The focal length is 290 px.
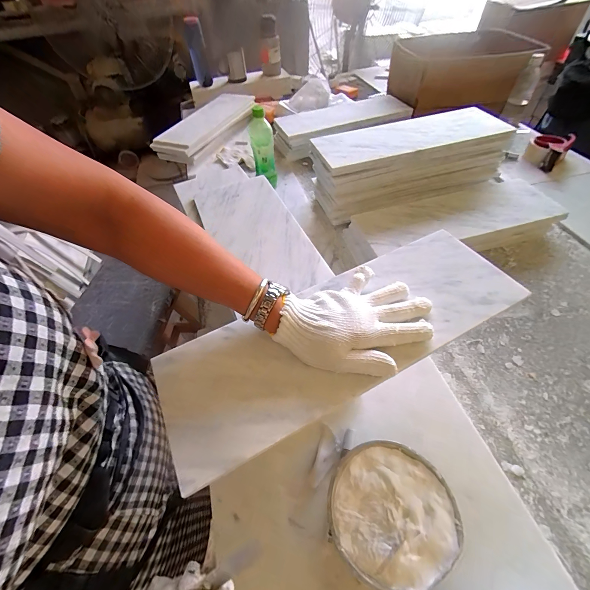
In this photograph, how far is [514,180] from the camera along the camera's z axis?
736 mm

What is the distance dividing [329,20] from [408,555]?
6.778 feet

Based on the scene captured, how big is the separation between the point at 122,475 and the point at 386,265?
0.42 m

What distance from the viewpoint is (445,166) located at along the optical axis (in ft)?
2.31

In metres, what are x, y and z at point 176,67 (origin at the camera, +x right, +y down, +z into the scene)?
(-0.863, -1.659, 2.117)

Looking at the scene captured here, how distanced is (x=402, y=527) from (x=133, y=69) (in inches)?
109.24

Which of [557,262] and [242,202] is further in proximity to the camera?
[557,262]

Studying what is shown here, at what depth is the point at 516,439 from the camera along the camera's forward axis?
1.416 feet

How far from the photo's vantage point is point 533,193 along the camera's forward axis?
2.281ft

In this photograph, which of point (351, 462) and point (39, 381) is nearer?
point (39, 381)

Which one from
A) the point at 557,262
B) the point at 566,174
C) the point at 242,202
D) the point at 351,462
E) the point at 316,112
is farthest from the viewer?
the point at 316,112

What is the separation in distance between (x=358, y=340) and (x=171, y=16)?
8.312ft

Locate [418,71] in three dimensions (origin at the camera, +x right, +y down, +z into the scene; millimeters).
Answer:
(416, -752, 974)

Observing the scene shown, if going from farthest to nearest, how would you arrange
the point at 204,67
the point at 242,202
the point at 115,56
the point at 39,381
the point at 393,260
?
the point at 115,56 → the point at 204,67 → the point at 242,202 → the point at 393,260 → the point at 39,381

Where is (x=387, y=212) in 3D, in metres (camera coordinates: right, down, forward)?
(0.213, -0.191, 0.670)

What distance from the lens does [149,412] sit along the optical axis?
413 millimetres

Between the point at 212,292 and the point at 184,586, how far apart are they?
0.869 ft

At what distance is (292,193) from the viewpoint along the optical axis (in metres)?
0.86

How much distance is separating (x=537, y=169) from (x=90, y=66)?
2.74 m

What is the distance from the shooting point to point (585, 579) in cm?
34.0

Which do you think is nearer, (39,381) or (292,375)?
(39,381)

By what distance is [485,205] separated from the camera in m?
0.65

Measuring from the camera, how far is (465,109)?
28.29 inches
